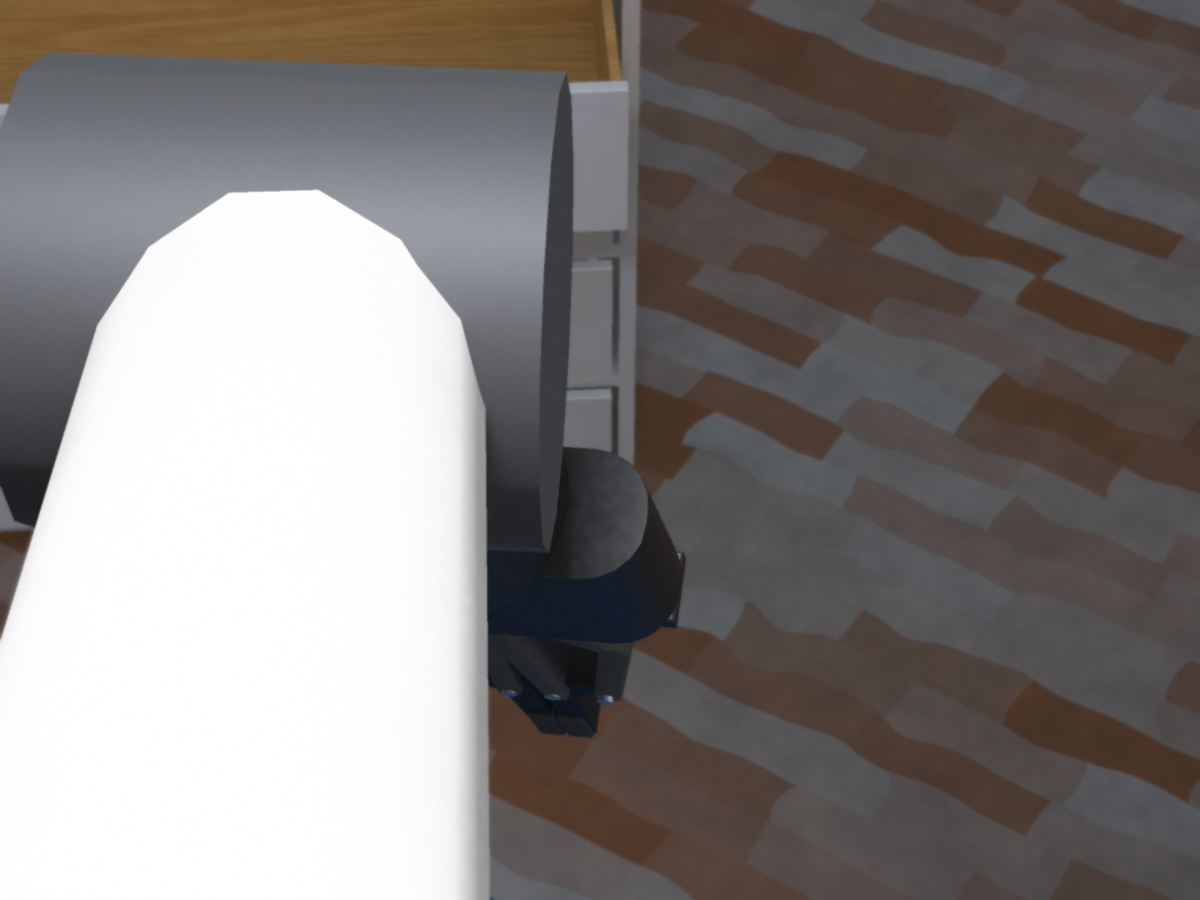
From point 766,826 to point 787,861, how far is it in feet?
0.128

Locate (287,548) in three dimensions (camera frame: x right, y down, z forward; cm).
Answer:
(-4.3, 1.4, 36.2)

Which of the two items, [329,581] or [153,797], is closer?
[153,797]

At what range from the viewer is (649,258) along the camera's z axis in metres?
2.709

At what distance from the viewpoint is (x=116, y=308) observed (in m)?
0.466

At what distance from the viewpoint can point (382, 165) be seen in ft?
1.569

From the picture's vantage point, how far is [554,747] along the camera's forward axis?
2.248 metres

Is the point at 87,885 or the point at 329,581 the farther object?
the point at 329,581

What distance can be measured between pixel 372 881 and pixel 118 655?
0.172 ft

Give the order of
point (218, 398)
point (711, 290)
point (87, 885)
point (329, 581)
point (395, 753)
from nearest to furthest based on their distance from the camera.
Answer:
point (87, 885)
point (395, 753)
point (329, 581)
point (218, 398)
point (711, 290)

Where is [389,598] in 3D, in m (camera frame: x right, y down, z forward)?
(-0.029, 0.020, 0.364)

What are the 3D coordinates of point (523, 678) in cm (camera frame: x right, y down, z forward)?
(-2.1, 6.3, 73.0)

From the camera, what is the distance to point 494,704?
2.282 m

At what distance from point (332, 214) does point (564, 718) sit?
0.318 meters

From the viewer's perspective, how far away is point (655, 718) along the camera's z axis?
227.1cm

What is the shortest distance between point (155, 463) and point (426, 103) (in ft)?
0.421

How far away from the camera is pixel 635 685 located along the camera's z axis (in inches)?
90.45

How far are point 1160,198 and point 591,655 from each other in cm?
215.9

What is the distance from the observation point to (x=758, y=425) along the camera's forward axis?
253.2cm

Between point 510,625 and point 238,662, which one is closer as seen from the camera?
point 238,662

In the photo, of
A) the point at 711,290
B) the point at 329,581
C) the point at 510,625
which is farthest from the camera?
the point at 711,290

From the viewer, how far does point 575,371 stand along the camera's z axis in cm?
232.0

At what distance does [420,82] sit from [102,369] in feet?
0.311
